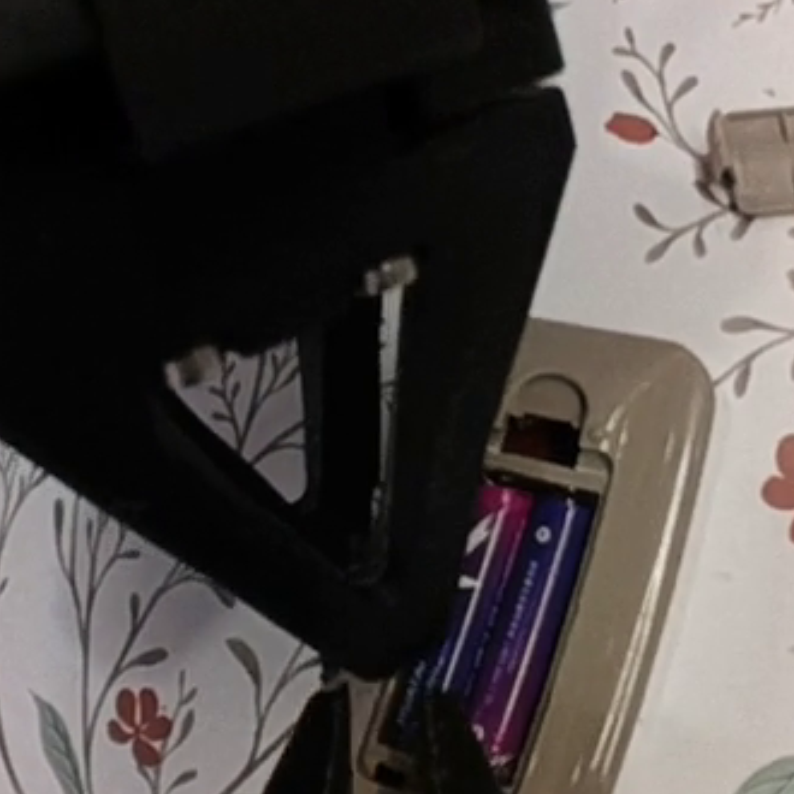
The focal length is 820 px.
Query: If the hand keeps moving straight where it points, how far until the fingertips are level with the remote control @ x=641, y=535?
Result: approximately 23 mm
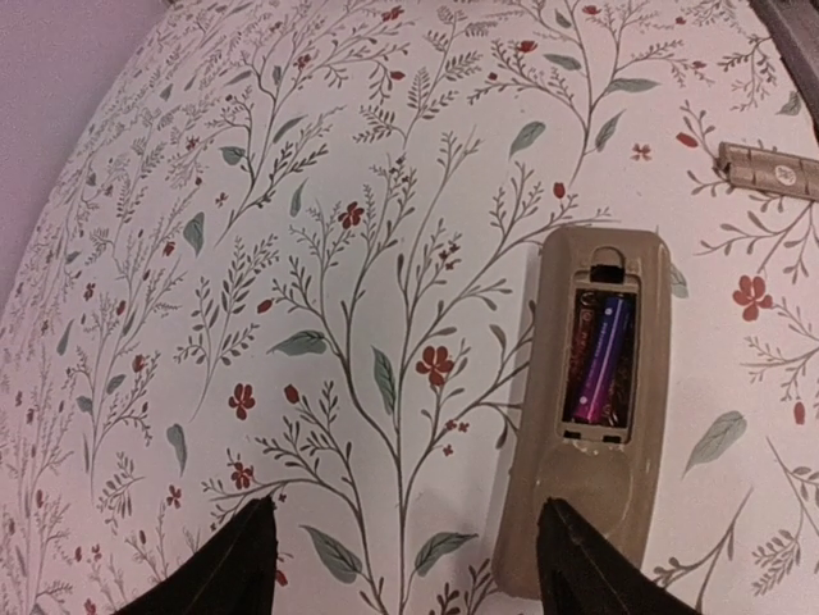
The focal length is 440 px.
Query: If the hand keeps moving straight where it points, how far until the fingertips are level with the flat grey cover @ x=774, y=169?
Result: approximately 93 mm
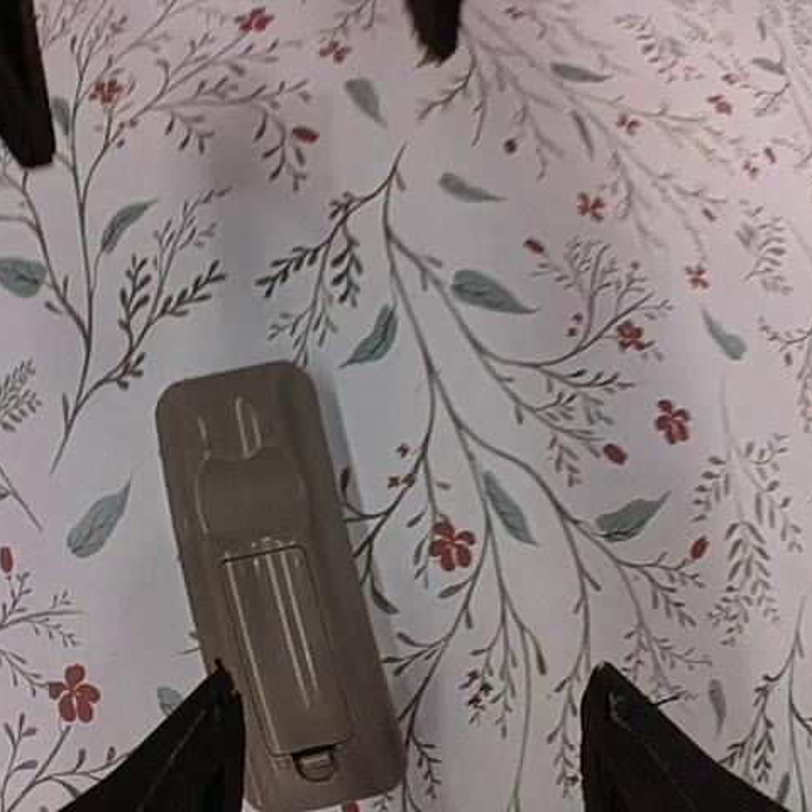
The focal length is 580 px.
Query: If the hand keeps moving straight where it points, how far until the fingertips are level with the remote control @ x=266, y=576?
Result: approximately 49 mm
